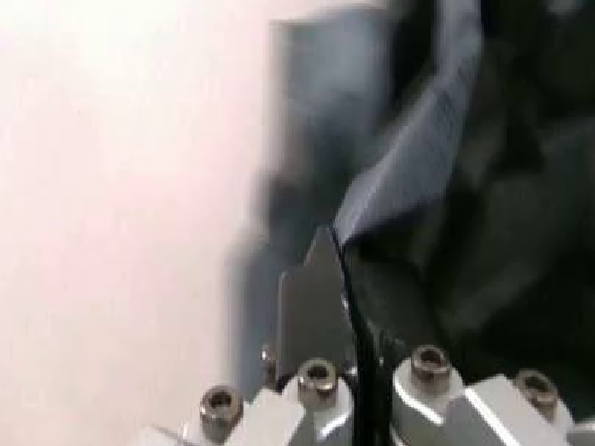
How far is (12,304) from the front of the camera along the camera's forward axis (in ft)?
1.495

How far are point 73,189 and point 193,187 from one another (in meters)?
0.120

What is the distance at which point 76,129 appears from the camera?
40.3 cm

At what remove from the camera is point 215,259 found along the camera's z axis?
38.0 cm

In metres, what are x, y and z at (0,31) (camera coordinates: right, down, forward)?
(-0.259, -0.125, 0.413)

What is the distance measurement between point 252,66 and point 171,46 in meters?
0.067

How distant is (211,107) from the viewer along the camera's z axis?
1.182ft

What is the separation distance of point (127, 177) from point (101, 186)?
2.9cm

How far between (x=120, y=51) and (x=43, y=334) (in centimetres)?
22.1

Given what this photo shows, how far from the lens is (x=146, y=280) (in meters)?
0.405

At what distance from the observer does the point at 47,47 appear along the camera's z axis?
1.311 ft

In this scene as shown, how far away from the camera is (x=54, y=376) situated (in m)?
0.452

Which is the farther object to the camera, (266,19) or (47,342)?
(47,342)

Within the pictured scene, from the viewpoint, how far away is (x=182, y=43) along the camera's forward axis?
35.9cm

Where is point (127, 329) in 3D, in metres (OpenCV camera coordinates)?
(-0.151, 0.071, 0.420)

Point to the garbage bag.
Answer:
(513, 141)
